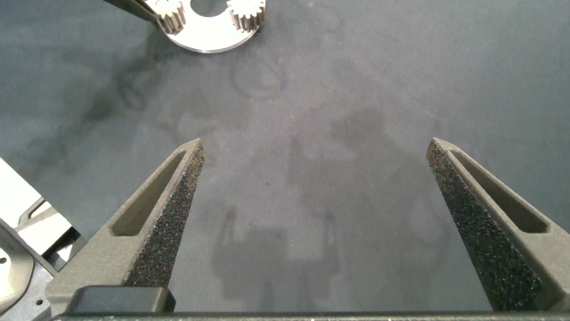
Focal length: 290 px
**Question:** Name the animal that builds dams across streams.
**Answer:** The beaver.

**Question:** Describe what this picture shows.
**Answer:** A gripper's two open jaws are held over a dark grey surface, with a round plate carrying small gears at the top and some metal parts at the lower left.

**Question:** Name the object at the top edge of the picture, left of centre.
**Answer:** It is a round, pale metal plate with small gears on it.

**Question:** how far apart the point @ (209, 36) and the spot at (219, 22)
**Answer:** 2.2 cm or so.

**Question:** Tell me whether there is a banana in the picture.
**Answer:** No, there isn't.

